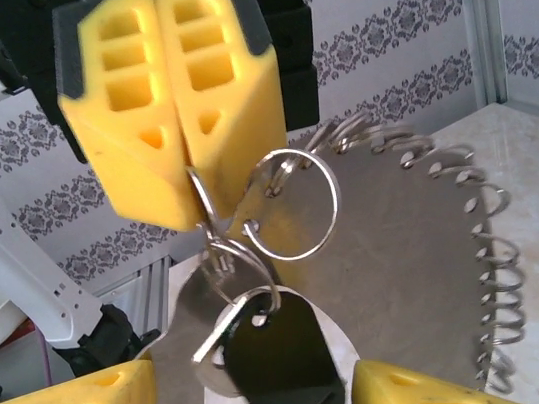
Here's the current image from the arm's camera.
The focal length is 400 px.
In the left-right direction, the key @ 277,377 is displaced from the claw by 0.2 inches to the right.
